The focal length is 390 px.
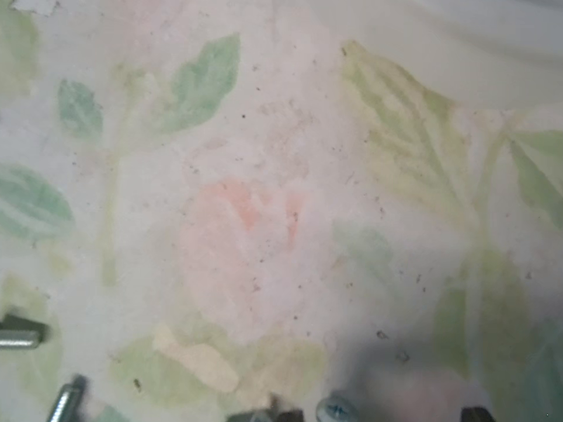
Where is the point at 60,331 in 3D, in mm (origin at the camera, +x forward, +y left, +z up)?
(144, 67, -35)

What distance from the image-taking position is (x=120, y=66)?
0.142 m

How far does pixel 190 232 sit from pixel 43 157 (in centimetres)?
5.6

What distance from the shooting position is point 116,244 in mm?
140

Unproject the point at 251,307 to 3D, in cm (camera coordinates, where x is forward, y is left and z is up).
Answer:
(12.6, 0.8, -2.7)

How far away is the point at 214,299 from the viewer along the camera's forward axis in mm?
129

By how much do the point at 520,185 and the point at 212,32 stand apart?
10.5cm

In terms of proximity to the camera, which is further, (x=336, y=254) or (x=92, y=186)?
(x=92, y=186)

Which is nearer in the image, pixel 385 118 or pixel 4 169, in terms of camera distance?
pixel 385 118

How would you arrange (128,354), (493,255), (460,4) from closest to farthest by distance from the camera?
(460,4)
(493,255)
(128,354)

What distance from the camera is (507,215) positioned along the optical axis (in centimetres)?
10.3

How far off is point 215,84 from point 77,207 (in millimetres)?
58

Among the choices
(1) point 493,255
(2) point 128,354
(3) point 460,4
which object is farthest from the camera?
(2) point 128,354

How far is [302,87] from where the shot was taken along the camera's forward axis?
123 mm

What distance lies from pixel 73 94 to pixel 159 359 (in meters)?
0.085

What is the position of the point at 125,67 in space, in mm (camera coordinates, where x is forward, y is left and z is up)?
(141, 48, 44)

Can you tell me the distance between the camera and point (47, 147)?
0.148 metres

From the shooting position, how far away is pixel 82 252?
143 millimetres

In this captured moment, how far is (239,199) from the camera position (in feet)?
0.420

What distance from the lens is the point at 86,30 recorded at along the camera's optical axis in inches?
5.74

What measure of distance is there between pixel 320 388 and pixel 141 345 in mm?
57

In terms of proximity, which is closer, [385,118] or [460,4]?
[460,4]
